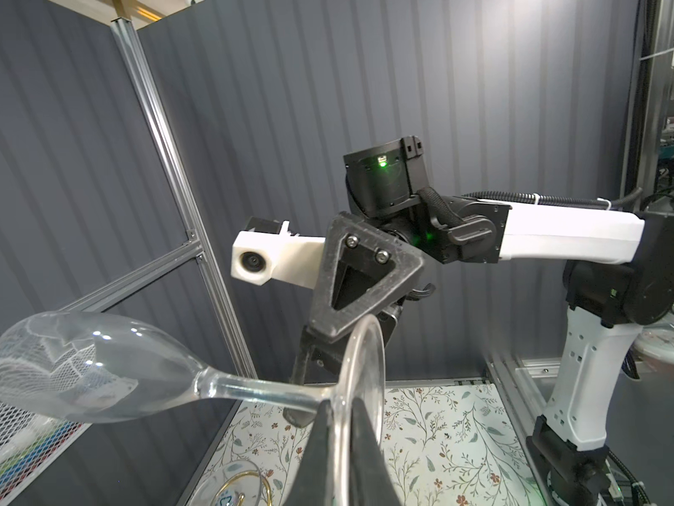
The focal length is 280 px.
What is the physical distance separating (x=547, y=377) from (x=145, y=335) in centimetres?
86.6

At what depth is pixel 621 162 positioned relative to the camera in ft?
1.864

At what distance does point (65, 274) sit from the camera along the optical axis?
19.14 inches

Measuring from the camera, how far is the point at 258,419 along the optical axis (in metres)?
0.775

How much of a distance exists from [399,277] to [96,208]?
637 mm

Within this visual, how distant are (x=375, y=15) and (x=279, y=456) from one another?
35.96 inches

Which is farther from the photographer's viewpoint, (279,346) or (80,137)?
(279,346)

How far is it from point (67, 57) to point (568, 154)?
99.1 centimetres

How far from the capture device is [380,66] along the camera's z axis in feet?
1.912

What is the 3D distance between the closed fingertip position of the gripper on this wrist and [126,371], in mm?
107

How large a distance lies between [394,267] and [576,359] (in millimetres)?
402

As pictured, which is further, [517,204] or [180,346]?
[517,204]

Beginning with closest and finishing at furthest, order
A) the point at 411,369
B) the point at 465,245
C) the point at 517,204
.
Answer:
1. the point at 465,245
2. the point at 517,204
3. the point at 411,369

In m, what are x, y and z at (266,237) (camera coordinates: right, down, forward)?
(-0.056, -0.012, 0.225)

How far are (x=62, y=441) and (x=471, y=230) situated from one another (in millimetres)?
528

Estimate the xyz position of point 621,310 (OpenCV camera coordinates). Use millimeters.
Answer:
(344, 65, 338)

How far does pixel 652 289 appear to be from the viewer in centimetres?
31.8

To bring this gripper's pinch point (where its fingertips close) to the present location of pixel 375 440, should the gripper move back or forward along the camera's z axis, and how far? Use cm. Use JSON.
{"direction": "back", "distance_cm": 2.1}

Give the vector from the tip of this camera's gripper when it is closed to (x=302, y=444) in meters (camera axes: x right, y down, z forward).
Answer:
(-0.082, 0.377, 0.583)

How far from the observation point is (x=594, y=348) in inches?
14.74

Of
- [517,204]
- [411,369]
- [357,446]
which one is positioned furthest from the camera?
[411,369]

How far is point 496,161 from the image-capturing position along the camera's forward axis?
1.984 feet

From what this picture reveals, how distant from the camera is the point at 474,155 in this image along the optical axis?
60.9cm

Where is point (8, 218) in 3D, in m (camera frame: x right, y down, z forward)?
(-0.486, -0.048, 0.423)

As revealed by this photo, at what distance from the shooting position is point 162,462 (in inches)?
24.45

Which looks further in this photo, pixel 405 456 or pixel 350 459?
pixel 405 456

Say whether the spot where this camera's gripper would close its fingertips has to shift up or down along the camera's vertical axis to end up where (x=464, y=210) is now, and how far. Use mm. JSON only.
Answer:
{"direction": "up", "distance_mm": 89}
